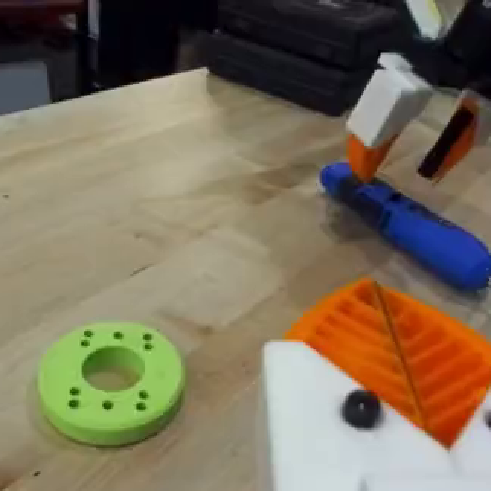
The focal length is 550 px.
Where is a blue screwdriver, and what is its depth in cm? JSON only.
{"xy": [450, 252], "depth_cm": 47.9}
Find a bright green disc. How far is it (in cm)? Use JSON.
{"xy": [101, 417], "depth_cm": 31.3}
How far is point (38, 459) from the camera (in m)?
0.308
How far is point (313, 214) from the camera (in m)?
0.567
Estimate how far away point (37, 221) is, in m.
0.490
